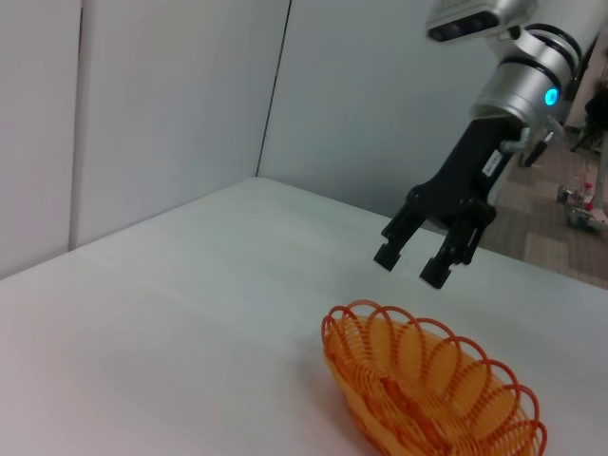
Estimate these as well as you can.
In this image, the depth of the basket @ (x=427, y=381) is roughly 458 mm.
From the viewpoint of this photo, the spot at pixel (x=525, y=331) is 614 mm away.
Judging by eye, the spot at pixel (x=584, y=239) is 2579 mm from the camera.
